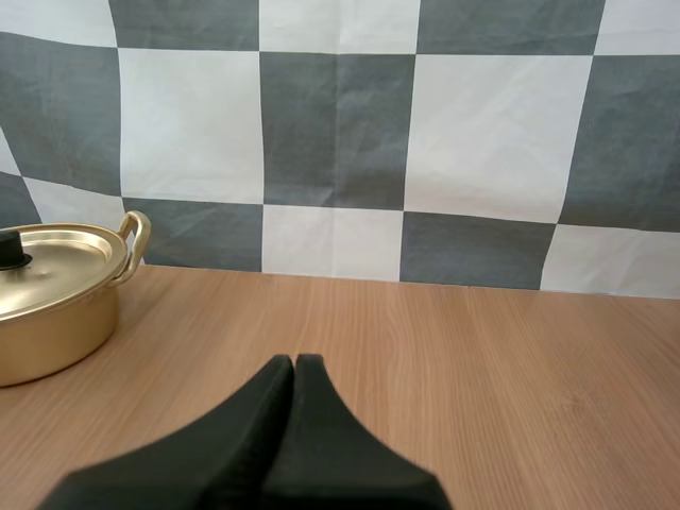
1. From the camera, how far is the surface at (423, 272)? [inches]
18.3 inches
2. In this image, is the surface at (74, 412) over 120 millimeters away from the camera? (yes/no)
yes
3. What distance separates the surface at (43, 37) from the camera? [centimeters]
42.6 centimeters
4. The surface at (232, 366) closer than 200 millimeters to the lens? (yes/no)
no
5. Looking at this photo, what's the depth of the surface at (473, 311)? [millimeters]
418 millimeters
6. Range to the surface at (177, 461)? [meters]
0.056 meters
